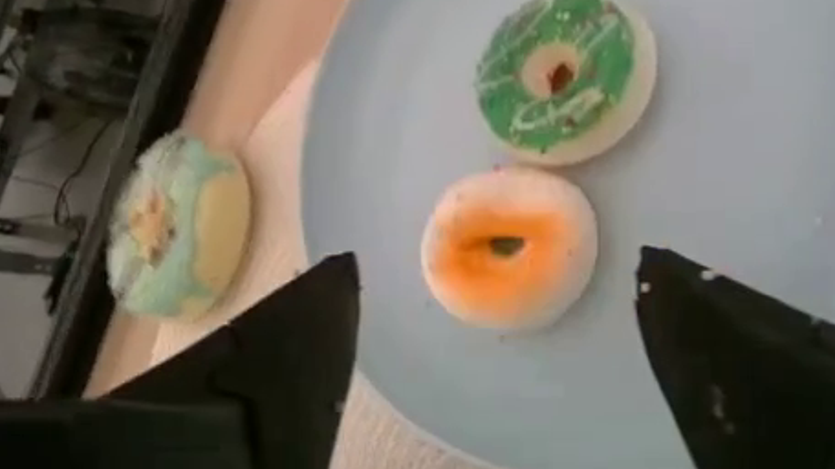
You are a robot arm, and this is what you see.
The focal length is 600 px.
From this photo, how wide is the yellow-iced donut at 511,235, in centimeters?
4.9 centimeters.
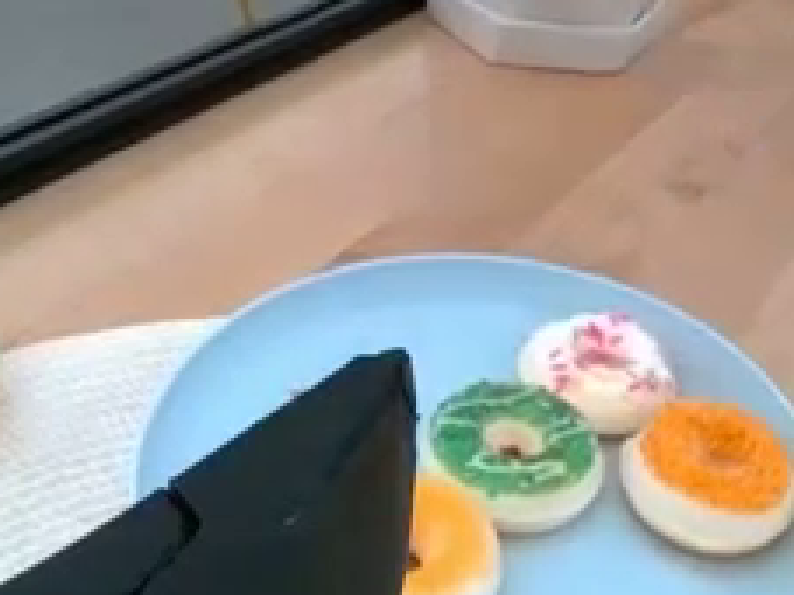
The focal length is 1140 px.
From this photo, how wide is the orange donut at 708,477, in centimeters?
4.7 centimeters.
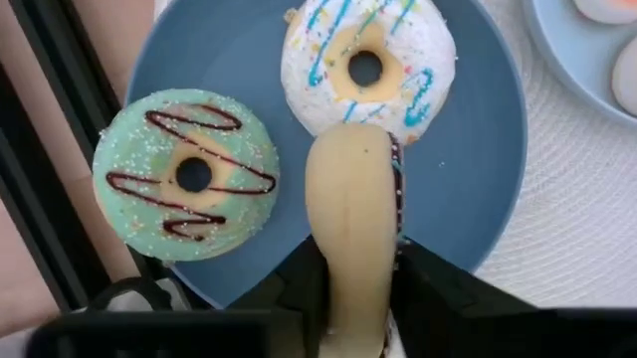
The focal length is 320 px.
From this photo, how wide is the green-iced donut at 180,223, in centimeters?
8.3 centimeters.
